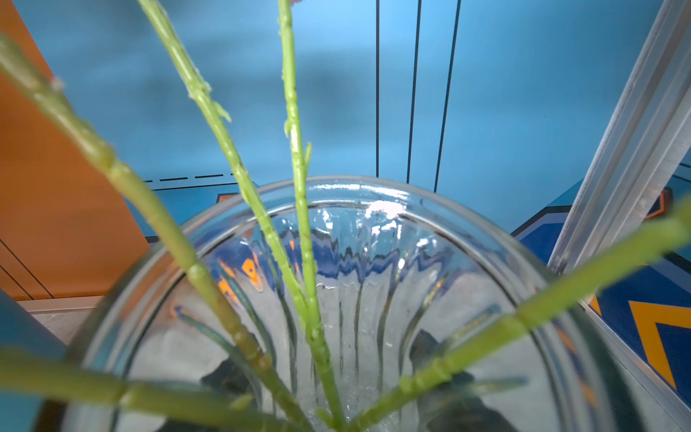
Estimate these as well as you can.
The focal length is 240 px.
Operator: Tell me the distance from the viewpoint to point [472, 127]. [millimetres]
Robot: Looks like 267 millimetres.
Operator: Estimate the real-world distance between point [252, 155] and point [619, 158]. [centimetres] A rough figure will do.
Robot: Roughly 41 centimetres.
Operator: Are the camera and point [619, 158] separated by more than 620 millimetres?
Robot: No.
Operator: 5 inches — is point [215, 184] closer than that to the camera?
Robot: No.
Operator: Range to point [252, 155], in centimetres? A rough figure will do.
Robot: It's about 28 centimetres away.
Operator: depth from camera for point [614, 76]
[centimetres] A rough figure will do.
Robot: Roughly 24 centimetres from the viewpoint.
